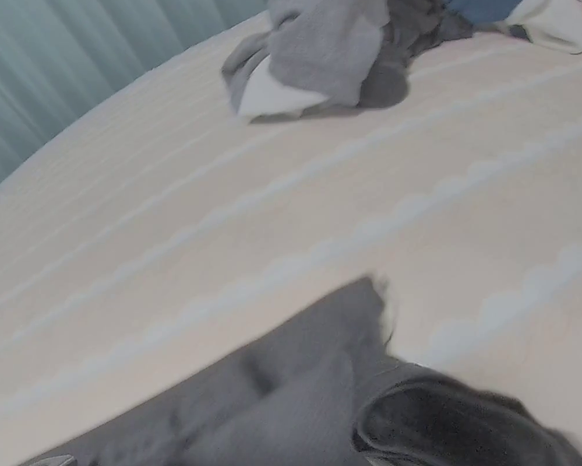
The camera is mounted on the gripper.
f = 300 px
Question: Could you estimate how far pixel column 50, row 404 is from the camera, in mm? Just the number.
Answer: 140

Question: Work out how far pixel column 409, row 195 is from the camera's viewpoint. Answer in mm. Just the number.
Answer: 192

Question: Tell me the distance between the camera and pixel column 357, row 160. Answer in mm. Just the number.
Answer: 228

Question: Where along the depth axis is pixel column 296, row 141, counting from the camera, in mm? Just the number.
Answer: 270

Question: Okay, pixel column 200, row 144 versus pixel column 254, row 333: which one's closer to the camera?
Answer: pixel column 254, row 333

Question: Camera distance of pixel column 395, row 213, in mm? Just the number.
Answer: 184

Question: Please estimate how far pixel column 296, row 141 lies from pixel column 254, row 333. Answer in mm. Just the number.
Answer: 180

